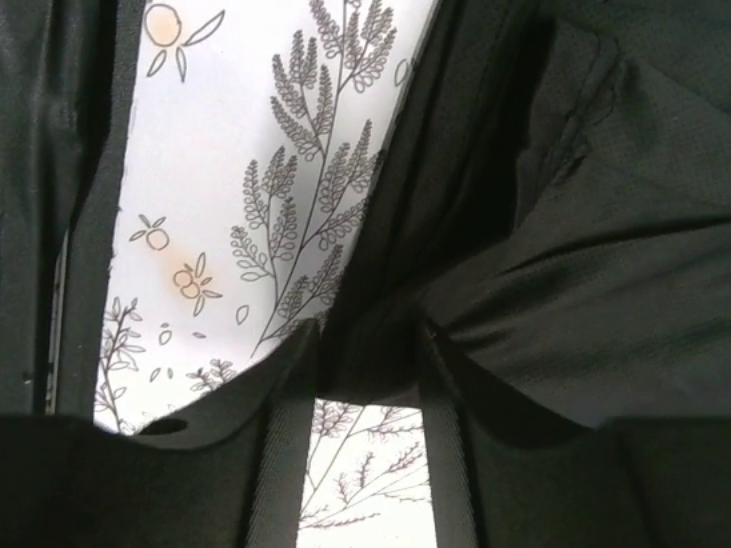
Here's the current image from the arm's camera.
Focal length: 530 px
Compare the depth of the spot at column 680, row 208 and the spot at column 235, row 487. Which is farther?
Options: the spot at column 235, row 487 | the spot at column 680, row 208
Answer:
the spot at column 680, row 208
Find the depth of the black t-shirt seen at column 664, row 203.
Options: 5.4 inches | 14.3 inches | 8.8 inches
Answer:
5.4 inches
camera to the spot at column 110, row 298 distance pls
Options: 1.4 inches | 5.7 inches | 2.8 inches | 0.7 inches
Answer:
5.7 inches
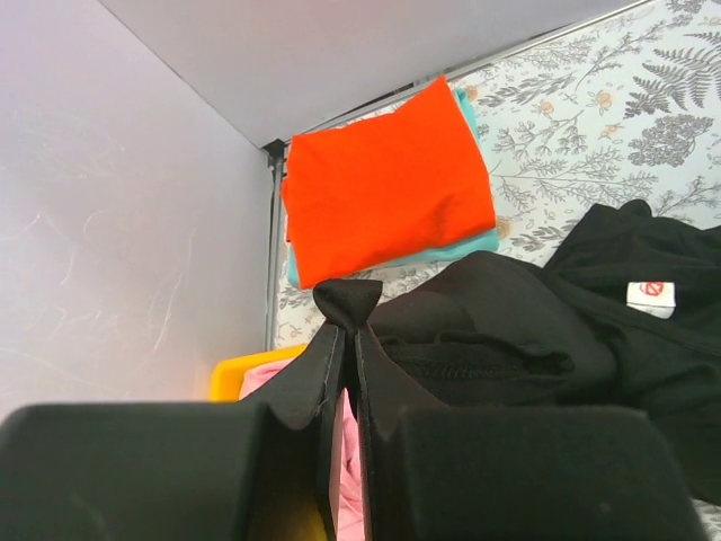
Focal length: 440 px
Compare the depth of the spot at column 566, row 43 and the spot at column 694, row 201. Which is farther?
Options: the spot at column 694, row 201 | the spot at column 566, row 43
Answer:
the spot at column 566, row 43
Find the depth of the folded red-orange t-shirt seen at column 389, row 192.
Options: 18.6 inches | 8.7 inches
Answer:
18.6 inches
camera to the spot at column 24, row 63 distance pls
Options: 31.4 inches | 15.5 inches | 63.3 inches | 127.7 inches
Answer:
15.5 inches
